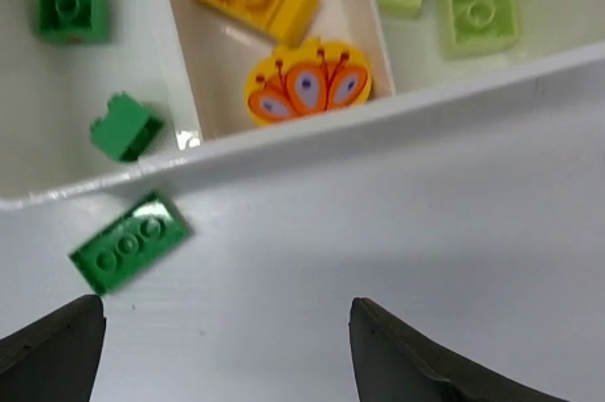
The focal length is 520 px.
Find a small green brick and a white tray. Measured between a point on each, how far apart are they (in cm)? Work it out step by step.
Small green brick: pixel (148, 232), depth ~ 29.8 cm
White tray: pixel (28, 94), depth ~ 25.9 cm
Difference in the image plane ~ 8.7 cm
Depth difference = 29.8 - 25.9 = 3.9 cm
Straight-line distance = sqrt(difference in the image plane**2 + depth difference**2) = sqrt(8.7**2 + 3.9**2) = 9.5 cm
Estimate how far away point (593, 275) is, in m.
0.283
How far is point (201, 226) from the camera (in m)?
0.301
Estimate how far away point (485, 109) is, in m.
0.283
